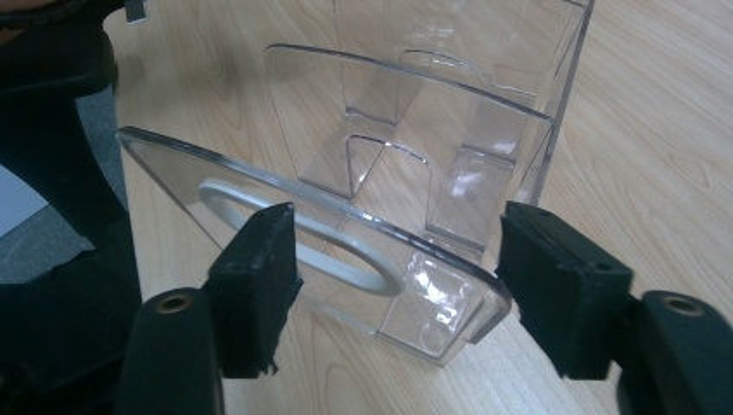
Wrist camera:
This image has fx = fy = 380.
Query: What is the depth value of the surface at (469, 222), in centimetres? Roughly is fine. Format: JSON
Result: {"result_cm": 26}
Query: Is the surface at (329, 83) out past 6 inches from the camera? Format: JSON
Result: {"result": true}
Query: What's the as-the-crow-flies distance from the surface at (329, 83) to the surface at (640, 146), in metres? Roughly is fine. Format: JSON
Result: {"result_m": 0.26}
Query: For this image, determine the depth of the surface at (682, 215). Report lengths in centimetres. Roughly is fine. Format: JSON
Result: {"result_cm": 25}
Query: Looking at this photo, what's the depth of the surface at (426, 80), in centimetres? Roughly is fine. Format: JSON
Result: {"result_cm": 34}
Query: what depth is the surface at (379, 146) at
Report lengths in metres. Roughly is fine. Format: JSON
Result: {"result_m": 0.30}
